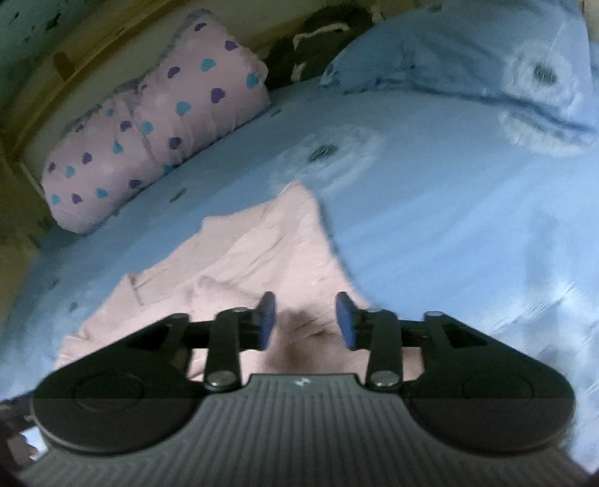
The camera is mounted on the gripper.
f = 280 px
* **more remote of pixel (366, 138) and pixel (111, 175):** pixel (111, 175)
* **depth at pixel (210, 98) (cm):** 67.2
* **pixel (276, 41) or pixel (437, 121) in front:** pixel (437, 121)
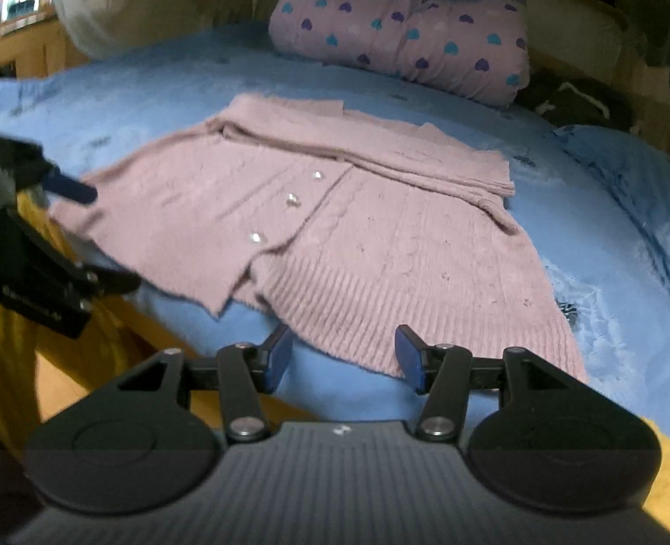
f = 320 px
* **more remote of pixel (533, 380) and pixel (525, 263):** pixel (525, 263)
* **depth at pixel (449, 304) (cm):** 21.1
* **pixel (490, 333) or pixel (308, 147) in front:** pixel (490, 333)
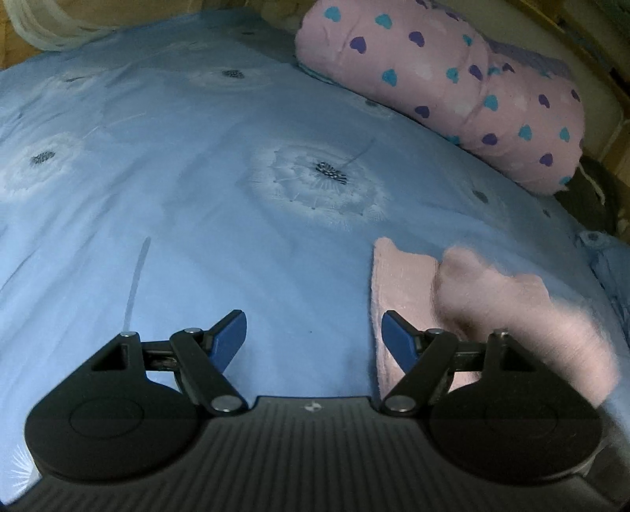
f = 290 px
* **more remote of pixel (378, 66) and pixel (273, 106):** pixel (378, 66)
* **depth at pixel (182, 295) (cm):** 20.8
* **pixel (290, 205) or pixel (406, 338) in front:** pixel (406, 338)
